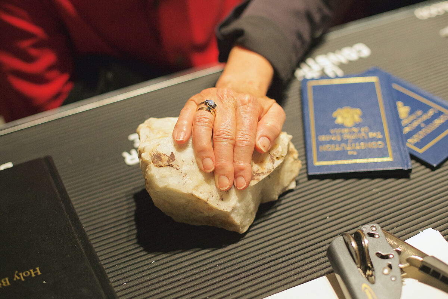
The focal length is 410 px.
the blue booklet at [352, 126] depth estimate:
459 millimeters
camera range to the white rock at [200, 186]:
364 millimeters
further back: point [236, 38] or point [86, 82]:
point [86, 82]
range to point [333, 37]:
610 millimeters
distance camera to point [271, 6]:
524 millimeters
